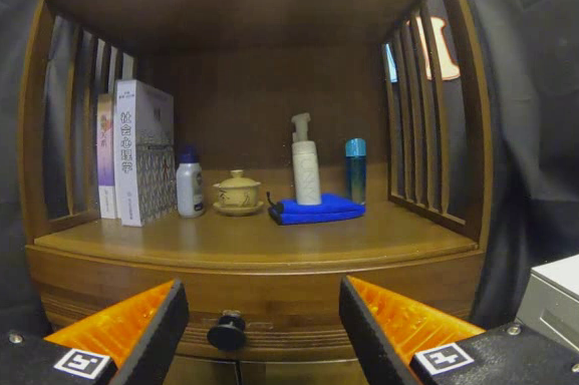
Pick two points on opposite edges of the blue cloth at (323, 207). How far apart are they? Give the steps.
Actual span ≈ 14.2 cm
Opposite edges: (270, 213), (362, 204)
Apparent span = √((362 − 270)² + (213 − 204)²) = 92 px
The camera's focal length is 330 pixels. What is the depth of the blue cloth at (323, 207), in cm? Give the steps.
Depth = focal length × actual span ÷ apparent span = 330 × 14.2 ÷ 92 = 50.9 cm
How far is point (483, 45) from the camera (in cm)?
103.2
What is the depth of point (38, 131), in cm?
35.6
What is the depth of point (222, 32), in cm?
56.2
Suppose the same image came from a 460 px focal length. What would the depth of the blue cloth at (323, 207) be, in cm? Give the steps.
Depth = focal length × actual span ÷ apparent span = 460 × 14.2 ÷ 92 = 71.0 cm
